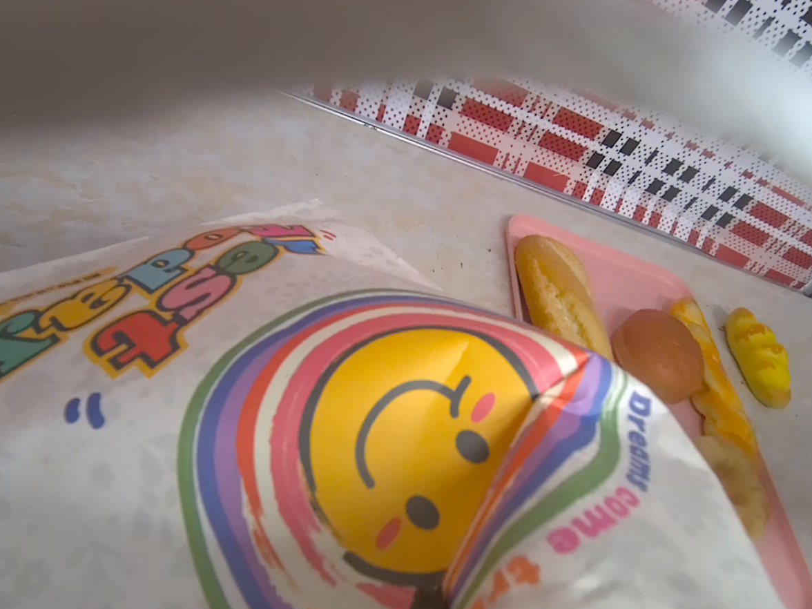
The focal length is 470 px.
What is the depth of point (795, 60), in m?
0.536
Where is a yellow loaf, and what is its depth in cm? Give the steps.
Position in the image: (760, 355)
Opposite edges: (738, 309), (785, 406)
Size in pixels = √((785 − 738)² + (406 − 309)²) = 108 px
Actual size ≈ 12.2 cm
Depth = focal length × actual size ÷ size in pixels = 470 × 12.2 ÷ 108 = 53.1 cm
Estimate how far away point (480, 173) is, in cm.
56.5
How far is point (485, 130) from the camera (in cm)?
59.7
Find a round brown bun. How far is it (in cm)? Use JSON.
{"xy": [659, 351], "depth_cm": 43.7}
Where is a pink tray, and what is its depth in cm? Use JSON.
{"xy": [631, 286], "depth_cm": 56.3}
